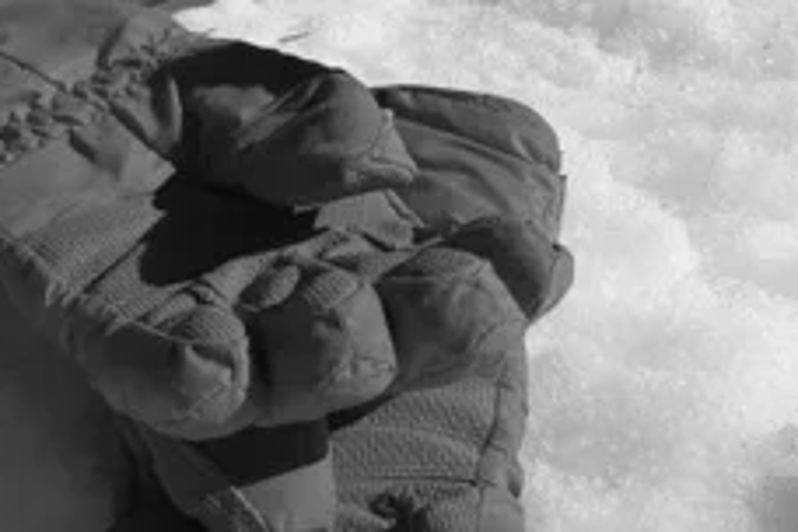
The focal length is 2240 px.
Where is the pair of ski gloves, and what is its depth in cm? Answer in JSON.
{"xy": [246, 344], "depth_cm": 71.9}
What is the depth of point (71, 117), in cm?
81.5
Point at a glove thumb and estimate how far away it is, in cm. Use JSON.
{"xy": [281, 127], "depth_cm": 80.0}
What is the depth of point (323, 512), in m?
0.74
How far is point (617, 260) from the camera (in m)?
0.93
